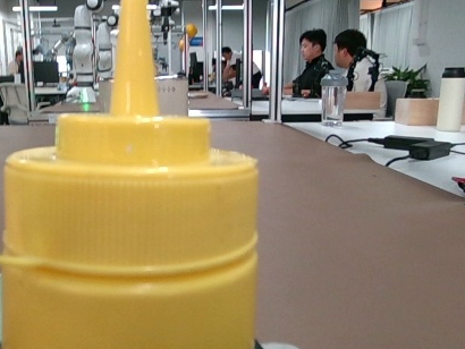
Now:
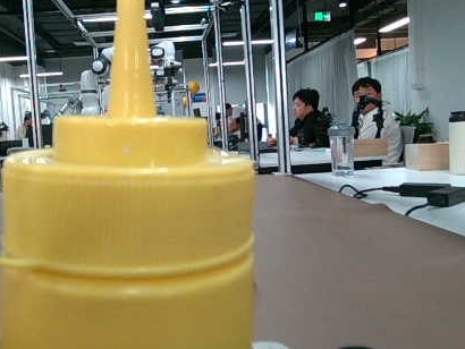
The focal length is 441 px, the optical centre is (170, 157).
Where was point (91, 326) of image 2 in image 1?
moved
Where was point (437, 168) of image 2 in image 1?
[424, 123]
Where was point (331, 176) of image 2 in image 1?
[320, 126]
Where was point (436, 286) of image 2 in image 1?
[401, 230]
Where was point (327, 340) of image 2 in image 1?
[290, 272]
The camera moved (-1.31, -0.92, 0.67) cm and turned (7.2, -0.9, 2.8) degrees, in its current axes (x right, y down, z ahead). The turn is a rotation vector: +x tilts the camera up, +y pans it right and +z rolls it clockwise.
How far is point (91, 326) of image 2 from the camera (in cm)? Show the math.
Same point in image 1: it moved, so can't triangulate
Depth ≈ 8.0 cm
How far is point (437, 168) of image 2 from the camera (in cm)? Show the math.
Same point in image 1: (424, 123)
Lens distortion: small
Corrected for the turn = (424, 123) rotated by (-7.2, 0.9, -2.8) degrees = (432, 166)
Disparity in x = 432 - 437 = -5 px, too small to triangulate
Depth ≈ 154.3 cm
